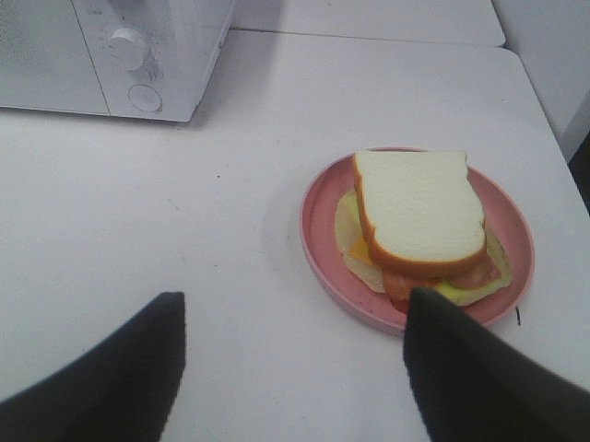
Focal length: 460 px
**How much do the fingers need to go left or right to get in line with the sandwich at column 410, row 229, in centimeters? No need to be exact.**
It's 10 centimeters right.

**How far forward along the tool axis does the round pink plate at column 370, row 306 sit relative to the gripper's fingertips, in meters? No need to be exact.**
The round pink plate at column 370, row 306: 0.23 meters.

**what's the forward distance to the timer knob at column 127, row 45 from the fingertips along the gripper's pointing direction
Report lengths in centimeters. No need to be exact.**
That'd be 36 centimeters.

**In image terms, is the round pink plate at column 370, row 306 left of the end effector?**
No

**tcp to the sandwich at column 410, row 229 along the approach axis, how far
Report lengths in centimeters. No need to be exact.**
Around 25 centimeters to go.

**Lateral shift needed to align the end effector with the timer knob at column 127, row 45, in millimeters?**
150 millimeters left, more or less.

